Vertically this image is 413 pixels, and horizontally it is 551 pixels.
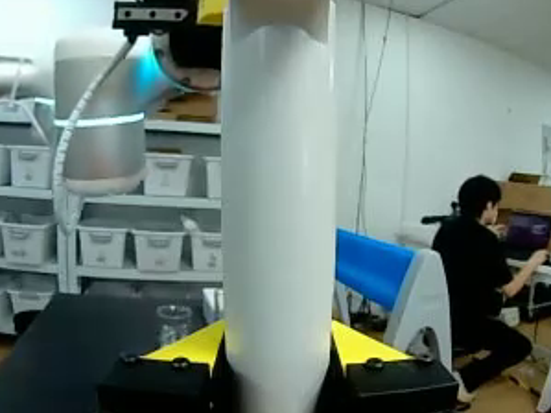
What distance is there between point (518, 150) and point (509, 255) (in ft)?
7.470

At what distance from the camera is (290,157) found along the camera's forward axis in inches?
3.14

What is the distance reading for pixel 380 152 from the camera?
3010 millimetres

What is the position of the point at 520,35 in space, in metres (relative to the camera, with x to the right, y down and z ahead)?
(2.406, -1.634, 2.987)

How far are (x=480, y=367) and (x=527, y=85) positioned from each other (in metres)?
3.345

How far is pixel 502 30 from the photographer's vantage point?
296.2cm

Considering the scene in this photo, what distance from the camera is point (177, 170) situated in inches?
81.92

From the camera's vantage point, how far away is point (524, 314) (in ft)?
9.053

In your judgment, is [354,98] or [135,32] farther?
[354,98]

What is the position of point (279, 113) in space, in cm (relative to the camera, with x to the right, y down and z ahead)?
(0.1, -1.9, 7.8)

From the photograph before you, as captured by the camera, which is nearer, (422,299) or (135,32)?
(135,32)

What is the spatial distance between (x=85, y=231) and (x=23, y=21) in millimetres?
1692

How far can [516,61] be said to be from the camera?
11.288 ft

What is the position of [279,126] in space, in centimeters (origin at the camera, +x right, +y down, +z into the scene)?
(0.1, -1.6, 7.9)

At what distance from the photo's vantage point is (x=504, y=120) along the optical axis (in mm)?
3411

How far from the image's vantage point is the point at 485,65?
10.843 ft

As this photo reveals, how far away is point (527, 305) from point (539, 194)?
1.215m

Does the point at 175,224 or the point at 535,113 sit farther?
the point at 535,113

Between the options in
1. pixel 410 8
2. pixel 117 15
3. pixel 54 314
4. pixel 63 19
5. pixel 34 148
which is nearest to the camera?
pixel 117 15

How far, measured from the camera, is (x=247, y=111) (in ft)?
0.264

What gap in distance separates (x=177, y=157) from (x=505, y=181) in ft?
9.808

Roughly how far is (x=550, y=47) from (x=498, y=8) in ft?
3.645

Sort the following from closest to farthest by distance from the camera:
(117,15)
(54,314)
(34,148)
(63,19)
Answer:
(117,15), (54,314), (34,148), (63,19)
